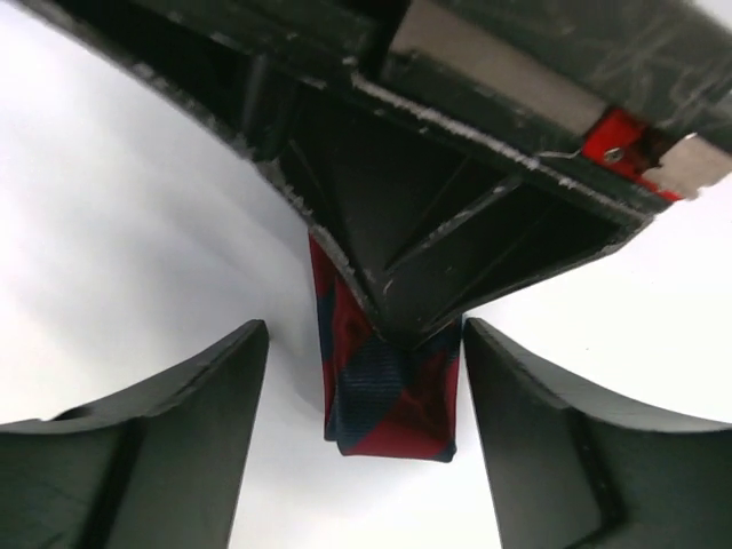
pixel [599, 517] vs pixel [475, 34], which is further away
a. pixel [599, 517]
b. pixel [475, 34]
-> a
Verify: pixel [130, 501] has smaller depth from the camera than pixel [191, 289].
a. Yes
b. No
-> a
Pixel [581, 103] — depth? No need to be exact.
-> 2 inches
